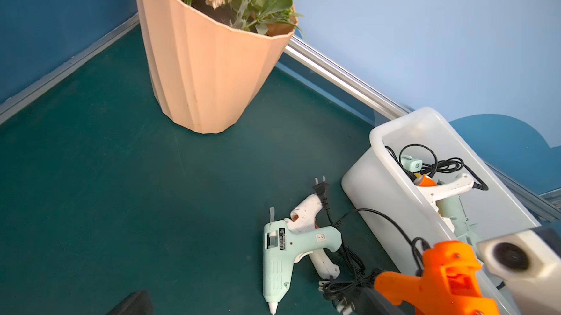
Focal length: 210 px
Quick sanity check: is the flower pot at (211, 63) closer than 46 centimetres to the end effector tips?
Yes
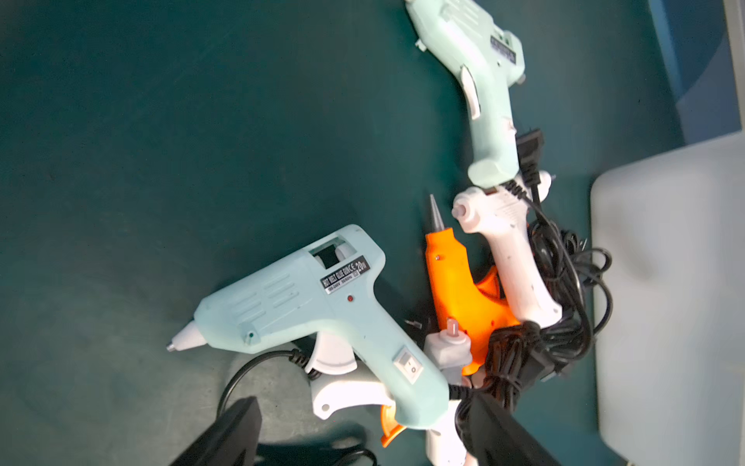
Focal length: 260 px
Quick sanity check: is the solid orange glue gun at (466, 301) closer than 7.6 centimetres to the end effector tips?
No
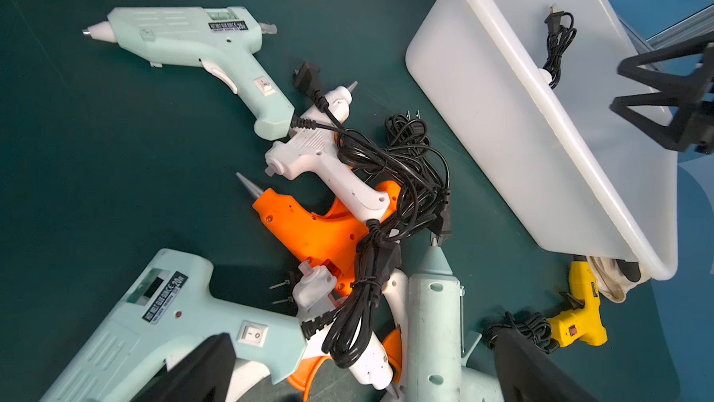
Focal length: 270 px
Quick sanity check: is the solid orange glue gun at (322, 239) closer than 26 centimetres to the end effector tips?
Yes
